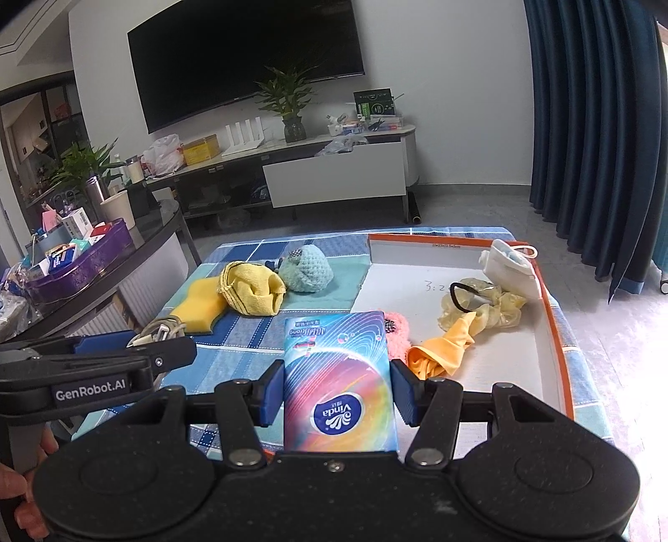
1. Is it the case that the spot at pixel (x=507, y=174) lies farther from the camera than the spot at pixel (x=482, y=101)? Yes or no?
Yes.
2. The spot at pixel (x=131, y=257) further away than the spot at pixel (x=511, y=122)? Yes or no?
No.
3. Say the depth of the spot at pixel (x=542, y=258). Tell me briefly.
Maybe 1.01 metres.
4. In this picture, how far from the camera is the spot at pixel (x=434, y=295)? Tell me briefly.
About 0.36 metres.
5. How far is the spot at pixel (x=131, y=257) located from the spot at pixel (x=482, y=101)? Tell me briefly.
1.61 metres
6. How far is it from the spot at pixel (x=507, y=174) over to the spot at pixel (x=270, y=189)? Tell me briefly.
Just about 1.25 metres.
7. What distance separates the spot at pixel (x=270, y=189) from the camera? Tell me briefly.
The depth is 1.27 metres.
